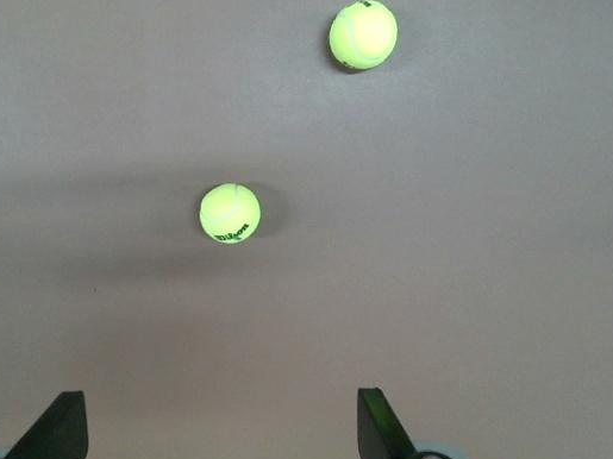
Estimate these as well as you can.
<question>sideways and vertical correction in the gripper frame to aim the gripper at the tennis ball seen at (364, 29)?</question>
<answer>Right: 0.124 m and up: 0.223 m.</answer>
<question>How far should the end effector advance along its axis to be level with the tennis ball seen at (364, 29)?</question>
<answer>~0.315 m.</answer>
